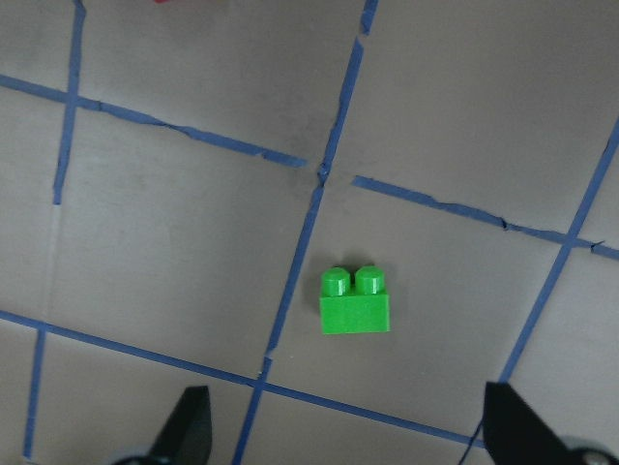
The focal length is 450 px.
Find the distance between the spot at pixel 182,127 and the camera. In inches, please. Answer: 15.1 inches.
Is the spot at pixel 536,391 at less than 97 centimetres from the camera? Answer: Yes.
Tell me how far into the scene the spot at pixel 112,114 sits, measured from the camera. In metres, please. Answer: 0.383 metres.
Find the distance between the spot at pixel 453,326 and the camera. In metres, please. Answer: 0.419 metres.
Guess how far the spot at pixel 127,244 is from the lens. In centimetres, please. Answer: 41.5 centimetres.
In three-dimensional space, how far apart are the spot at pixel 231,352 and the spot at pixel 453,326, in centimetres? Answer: 21.4 centimetres.
